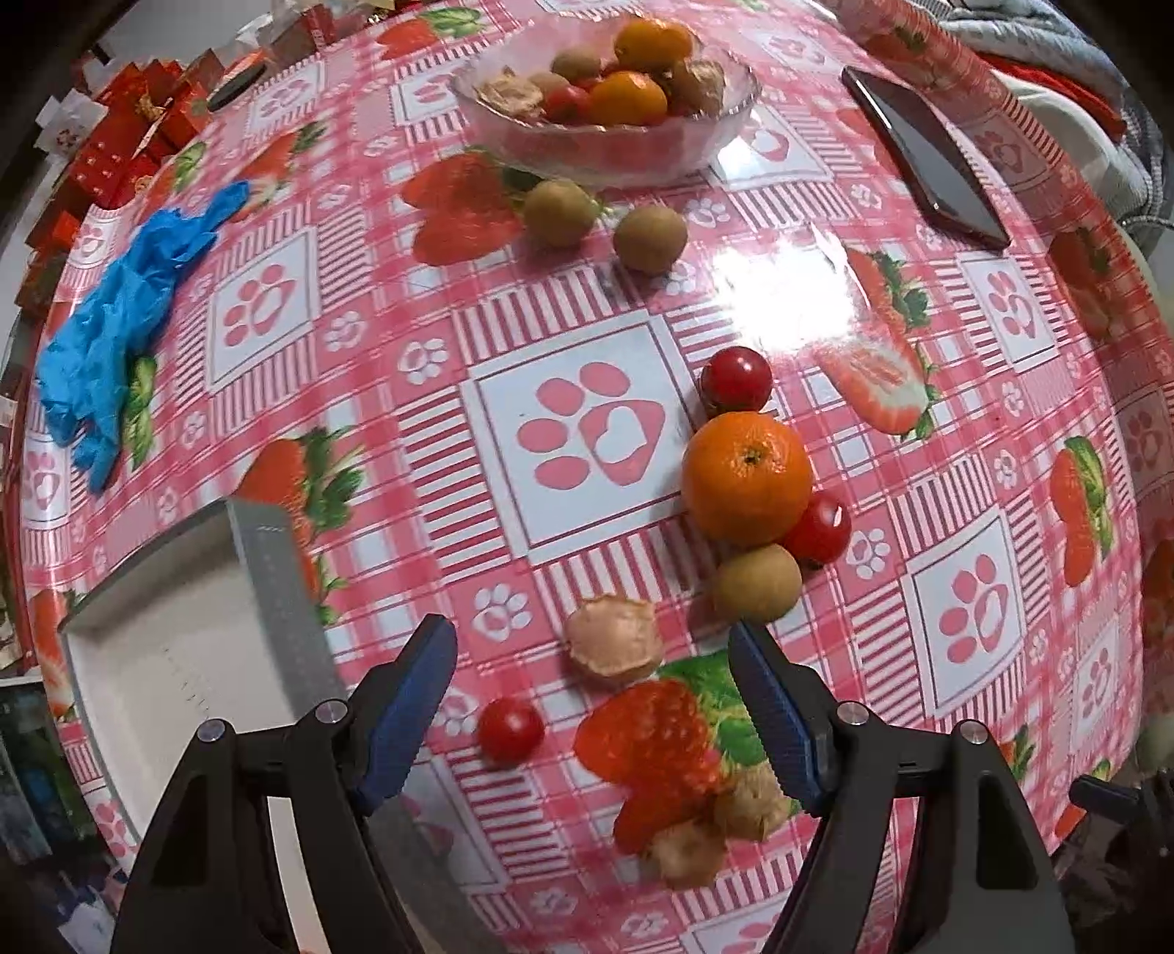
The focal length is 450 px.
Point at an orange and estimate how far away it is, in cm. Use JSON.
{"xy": [748, 468], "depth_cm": 11.8}
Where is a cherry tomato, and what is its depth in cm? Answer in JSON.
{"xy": [511, 730], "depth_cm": 12.4}
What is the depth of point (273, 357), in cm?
15.7
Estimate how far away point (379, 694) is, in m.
0.08
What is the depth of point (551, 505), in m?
0.15
